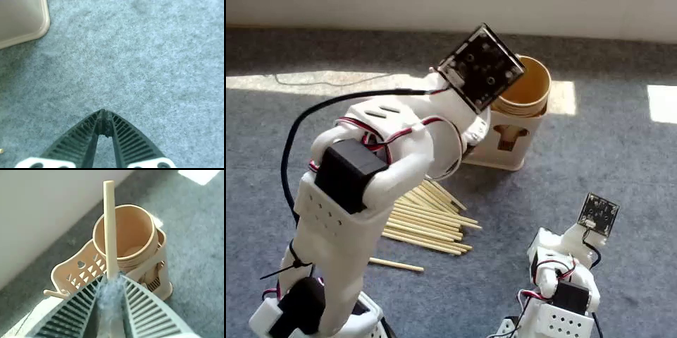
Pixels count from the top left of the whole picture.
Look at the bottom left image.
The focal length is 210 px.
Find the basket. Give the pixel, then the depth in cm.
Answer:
(79, 272), 31.3 cm

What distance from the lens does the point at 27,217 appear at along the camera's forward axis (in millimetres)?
454

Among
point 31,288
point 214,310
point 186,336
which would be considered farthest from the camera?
point 31,288

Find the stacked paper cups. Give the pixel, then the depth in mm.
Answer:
[132,233], 299 mm

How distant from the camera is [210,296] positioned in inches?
14.09

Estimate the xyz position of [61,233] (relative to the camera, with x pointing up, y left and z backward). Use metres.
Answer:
(0.051, 0.127, -0.538)

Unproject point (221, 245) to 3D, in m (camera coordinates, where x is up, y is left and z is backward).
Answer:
(0.016, -0.206, -0.399)

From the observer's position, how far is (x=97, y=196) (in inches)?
21.62

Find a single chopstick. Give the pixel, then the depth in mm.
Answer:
(109, 229), 131 mm

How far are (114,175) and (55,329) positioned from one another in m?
0.520

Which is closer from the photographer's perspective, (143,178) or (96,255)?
(96,255)

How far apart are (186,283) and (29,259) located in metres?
0.363

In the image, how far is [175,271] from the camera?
1.308 ft

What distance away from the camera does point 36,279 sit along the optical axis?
1.596ft

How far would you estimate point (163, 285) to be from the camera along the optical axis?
340 millimetres

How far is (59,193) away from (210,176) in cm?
35.3

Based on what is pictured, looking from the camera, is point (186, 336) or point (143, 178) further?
point (143, 178)

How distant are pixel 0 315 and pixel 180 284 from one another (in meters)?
0.379

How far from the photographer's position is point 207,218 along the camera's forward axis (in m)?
0.437

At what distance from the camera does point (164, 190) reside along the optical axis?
0.511 meters
